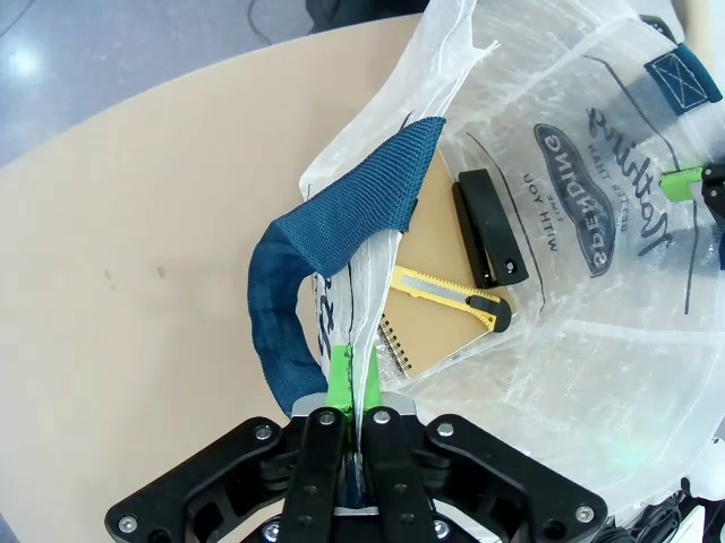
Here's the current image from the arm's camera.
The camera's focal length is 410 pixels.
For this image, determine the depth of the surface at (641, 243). 24.9cm
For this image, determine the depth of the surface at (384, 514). 7.3cm
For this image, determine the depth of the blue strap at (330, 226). 13.8cm
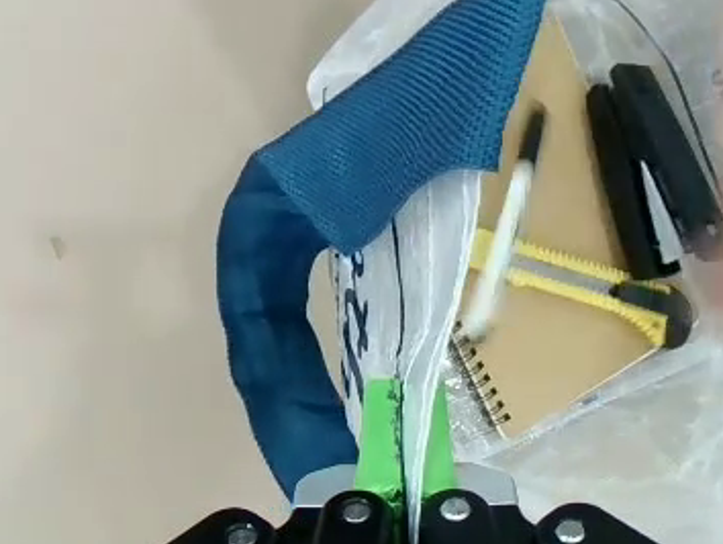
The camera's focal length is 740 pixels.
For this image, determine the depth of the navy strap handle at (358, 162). 14.2cm
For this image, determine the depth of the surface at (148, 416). 38.7cm
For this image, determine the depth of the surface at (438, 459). 12.5cm
